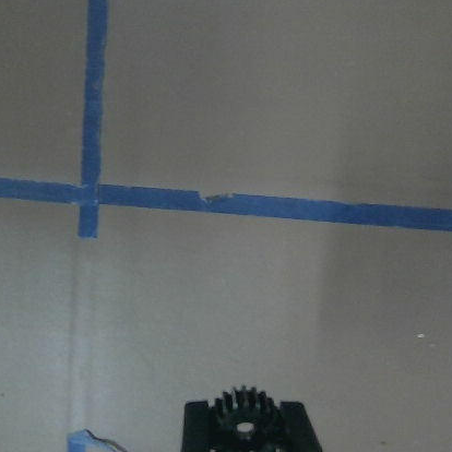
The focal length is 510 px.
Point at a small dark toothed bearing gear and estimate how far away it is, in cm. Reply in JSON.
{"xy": [246, 419], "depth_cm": 14.2}
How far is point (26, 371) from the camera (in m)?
0.268
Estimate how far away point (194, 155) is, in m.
0.245
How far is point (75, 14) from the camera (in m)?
0.245
